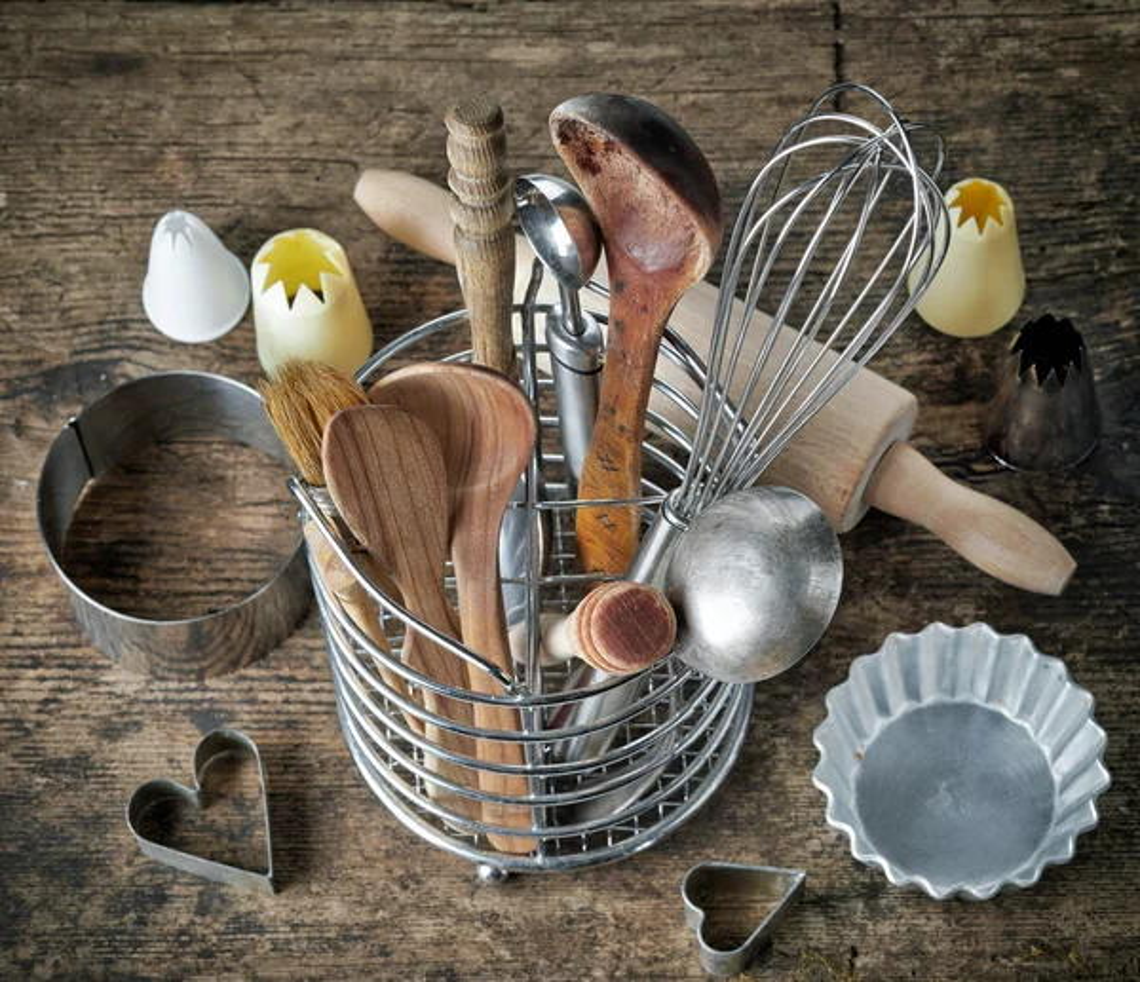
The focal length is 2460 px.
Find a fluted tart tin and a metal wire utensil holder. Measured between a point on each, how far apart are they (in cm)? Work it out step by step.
Fluted tart tin: at (962, 760), depth ≈ 94.5 cm
Metal wire utensil holder: at (536, 690), depth ≈ 86.6 cm
Difference in the image plane ≈ 16.6 cm
Depth difference = 94.5 - 86.6 = 7.9 cm
Total distance = √(difference in the image plane² + depth difference²) = √(16.6² + 7.9²) = 18.4 cm
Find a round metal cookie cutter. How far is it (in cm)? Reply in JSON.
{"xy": [128, 437], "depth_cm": 102.3}
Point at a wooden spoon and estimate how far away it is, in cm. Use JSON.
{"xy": [475, 523], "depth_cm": 83.8}
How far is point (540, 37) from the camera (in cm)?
113.2
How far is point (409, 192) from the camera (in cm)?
103.9
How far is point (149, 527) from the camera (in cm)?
100.9
